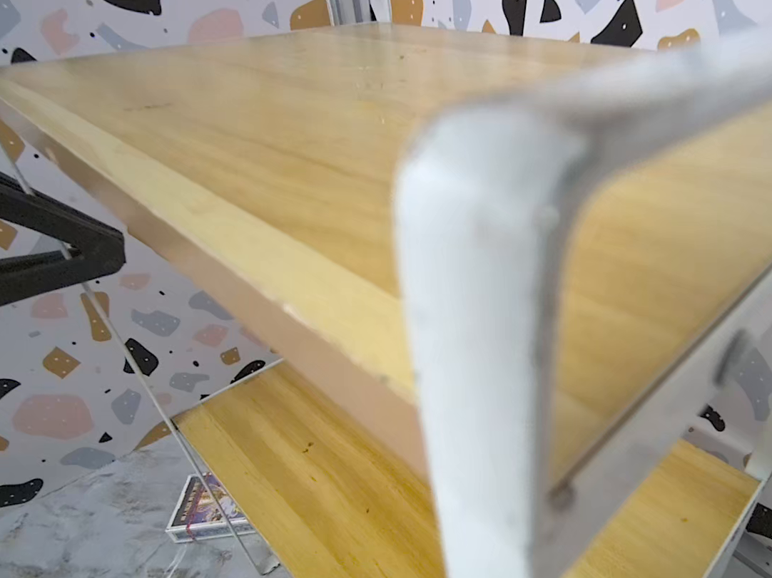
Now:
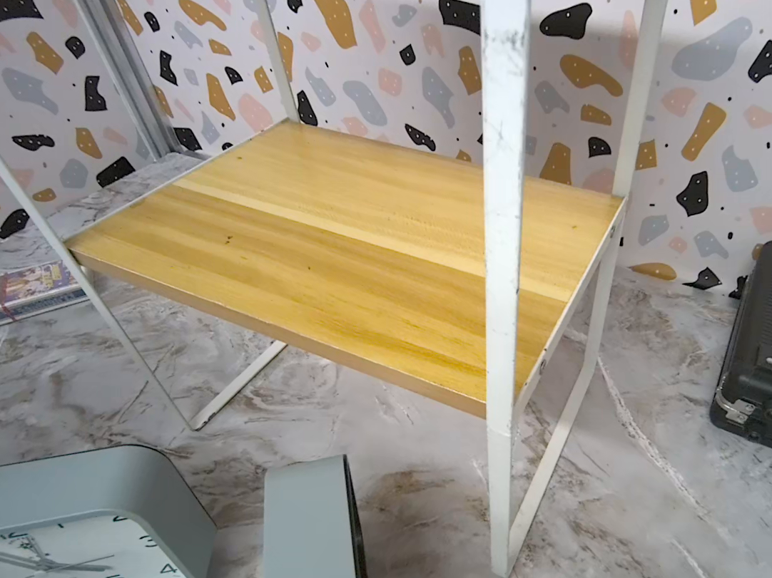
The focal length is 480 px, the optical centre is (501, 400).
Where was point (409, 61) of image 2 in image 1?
hidden
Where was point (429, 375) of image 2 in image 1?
out of view
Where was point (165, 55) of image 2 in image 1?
hidden
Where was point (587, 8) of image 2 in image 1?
out of view
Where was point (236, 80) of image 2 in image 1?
hidden
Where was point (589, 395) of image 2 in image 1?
out of view
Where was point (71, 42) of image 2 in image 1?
hidden
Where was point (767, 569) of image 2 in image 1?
out of view
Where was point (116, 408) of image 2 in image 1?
out of view
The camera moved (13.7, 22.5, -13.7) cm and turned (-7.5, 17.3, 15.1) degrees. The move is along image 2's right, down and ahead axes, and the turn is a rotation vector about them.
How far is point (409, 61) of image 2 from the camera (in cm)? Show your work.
Same point in image 1: hidden, so can't triangulate
Estimated depth ≈ 53.5 cm
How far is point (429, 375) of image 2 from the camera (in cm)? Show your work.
Same point in image 1: out of view, so can't triangulate
Estimated depth ≈ 22.1 cm
